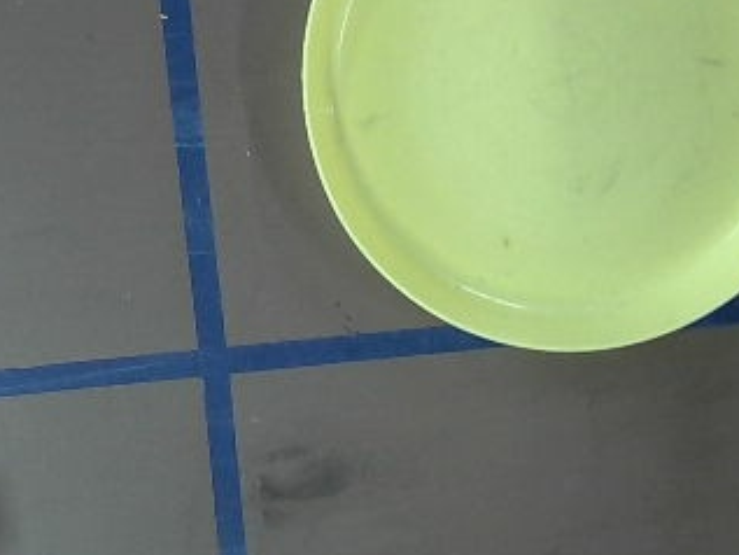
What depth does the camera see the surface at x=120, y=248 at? Approximately 36.9 centimeters.
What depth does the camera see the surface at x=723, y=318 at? Approximately 39.8 centimeters.
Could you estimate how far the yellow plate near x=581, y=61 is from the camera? Roughly 37.6 centimeters from the viewpoint.
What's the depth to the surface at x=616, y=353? Around 39.6 centimeters.
